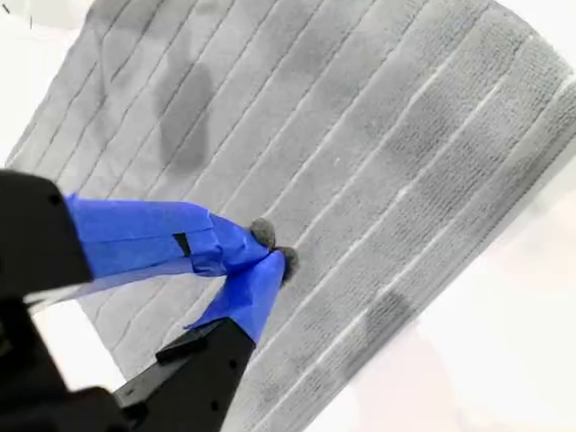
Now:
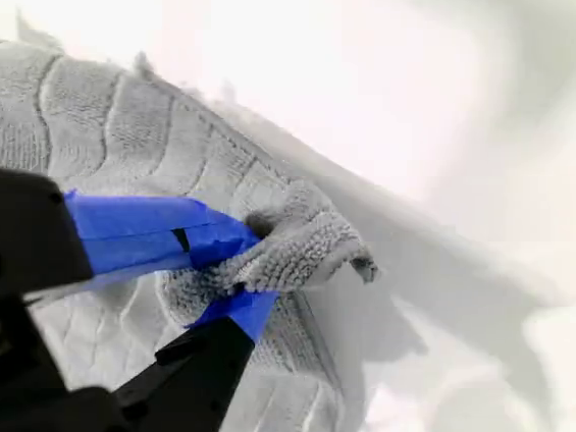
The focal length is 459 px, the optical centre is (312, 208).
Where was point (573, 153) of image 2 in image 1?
out of view
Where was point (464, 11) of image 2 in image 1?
out of view
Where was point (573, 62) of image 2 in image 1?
out of view
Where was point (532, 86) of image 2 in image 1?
out of view
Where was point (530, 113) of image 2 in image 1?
out of view
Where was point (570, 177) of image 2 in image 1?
out of view
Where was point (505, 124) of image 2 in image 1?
out of view
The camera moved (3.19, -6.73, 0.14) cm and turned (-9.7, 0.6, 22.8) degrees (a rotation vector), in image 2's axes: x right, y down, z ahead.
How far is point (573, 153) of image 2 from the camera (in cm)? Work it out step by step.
Same point in image 1: out of view, so can't triangulate
Depth ~ 14.4 cm
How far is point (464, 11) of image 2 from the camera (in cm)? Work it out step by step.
Same point in image 1: out of view, so can't triangulate
Depth ~ 14.1 cm
